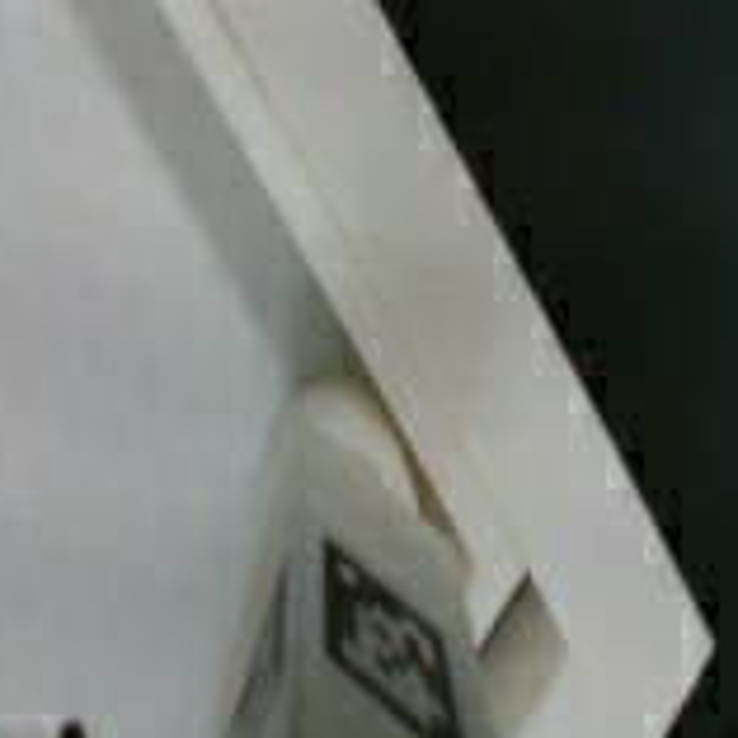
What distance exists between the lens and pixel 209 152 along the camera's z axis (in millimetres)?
156

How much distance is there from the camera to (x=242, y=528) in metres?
0.162

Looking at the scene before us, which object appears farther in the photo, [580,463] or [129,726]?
[129,726]

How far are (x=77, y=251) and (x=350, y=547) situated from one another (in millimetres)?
79

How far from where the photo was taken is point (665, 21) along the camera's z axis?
159 millimetres

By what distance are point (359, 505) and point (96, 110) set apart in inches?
2.97

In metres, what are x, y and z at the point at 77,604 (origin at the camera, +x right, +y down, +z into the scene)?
(-0.064, 0.029, 0.162)

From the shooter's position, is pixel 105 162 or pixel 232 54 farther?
pixel 105 162

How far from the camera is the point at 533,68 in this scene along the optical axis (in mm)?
159

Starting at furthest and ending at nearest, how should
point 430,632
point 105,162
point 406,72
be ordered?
point 105,162
point 406,72
point 430,632

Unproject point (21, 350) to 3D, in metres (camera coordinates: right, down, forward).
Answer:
(-0.074, -0.002, 0.158)

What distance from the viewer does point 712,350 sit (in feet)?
0.540

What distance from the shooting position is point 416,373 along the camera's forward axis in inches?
5.36

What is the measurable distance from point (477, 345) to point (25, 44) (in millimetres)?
98

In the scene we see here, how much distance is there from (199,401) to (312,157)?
4.6 cm

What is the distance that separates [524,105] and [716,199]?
0.043m

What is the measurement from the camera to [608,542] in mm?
140

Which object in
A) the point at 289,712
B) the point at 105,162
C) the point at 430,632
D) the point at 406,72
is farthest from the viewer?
the point at 105,162

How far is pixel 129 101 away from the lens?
0.154 meters

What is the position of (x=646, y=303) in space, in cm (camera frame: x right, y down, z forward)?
(6.0, -0.8, 16.3)

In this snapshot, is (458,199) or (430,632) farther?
(458,199)

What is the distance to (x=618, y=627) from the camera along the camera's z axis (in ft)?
0.463

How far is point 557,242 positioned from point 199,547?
0.086 m
